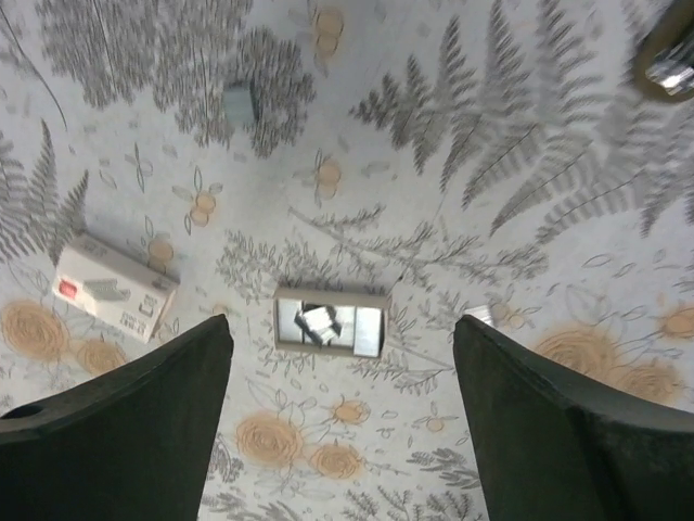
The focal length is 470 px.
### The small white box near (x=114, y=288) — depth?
The camera is 22.7 centimetres from the small white box near (x=114, y=288).

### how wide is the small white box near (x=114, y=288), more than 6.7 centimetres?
no

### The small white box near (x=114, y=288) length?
Somewhere around 5.6 centimetres.

